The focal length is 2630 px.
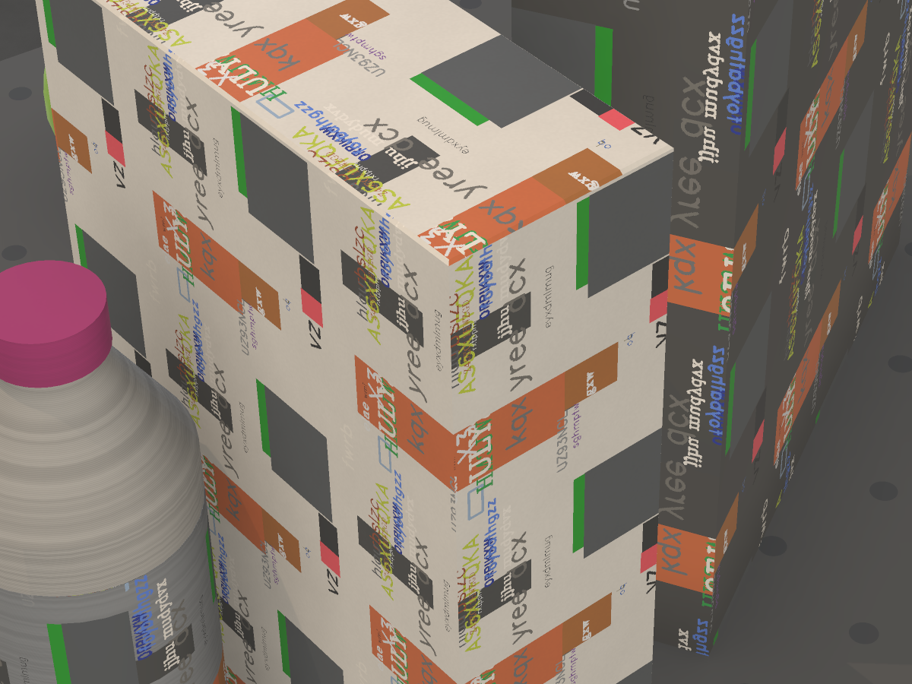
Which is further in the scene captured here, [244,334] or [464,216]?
[244,334]

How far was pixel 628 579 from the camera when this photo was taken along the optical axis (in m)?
0.62

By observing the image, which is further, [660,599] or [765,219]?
[660,599]

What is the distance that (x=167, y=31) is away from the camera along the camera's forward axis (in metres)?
0.58

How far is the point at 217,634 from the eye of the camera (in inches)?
26.15

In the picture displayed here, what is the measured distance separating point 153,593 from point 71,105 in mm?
118

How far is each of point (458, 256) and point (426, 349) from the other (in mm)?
28

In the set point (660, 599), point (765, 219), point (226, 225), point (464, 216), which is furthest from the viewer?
point (660, 599)

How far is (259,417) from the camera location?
61.9 cm

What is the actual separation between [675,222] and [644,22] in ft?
0.18

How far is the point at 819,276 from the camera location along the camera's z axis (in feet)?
2.42

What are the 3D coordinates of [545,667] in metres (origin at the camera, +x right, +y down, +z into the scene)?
(0.021, 0.076, 0.615)

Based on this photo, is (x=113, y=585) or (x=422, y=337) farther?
(x=113, y=585)

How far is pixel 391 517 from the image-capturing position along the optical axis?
585mm

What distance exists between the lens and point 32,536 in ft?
1.98

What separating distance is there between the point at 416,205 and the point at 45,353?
0.348 feet

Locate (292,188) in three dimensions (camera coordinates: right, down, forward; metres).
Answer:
(-0.034, -0.033, 0.554)

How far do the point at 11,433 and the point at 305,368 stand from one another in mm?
71

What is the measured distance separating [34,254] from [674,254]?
0.971ft

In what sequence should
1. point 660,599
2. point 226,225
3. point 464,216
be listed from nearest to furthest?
point 464,216 → point 226,225 → point 660,599

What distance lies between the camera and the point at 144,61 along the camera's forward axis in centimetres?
58.5

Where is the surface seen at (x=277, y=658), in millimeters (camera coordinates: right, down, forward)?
(-46, 81, 675)

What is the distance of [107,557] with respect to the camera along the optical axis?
0.61 meters
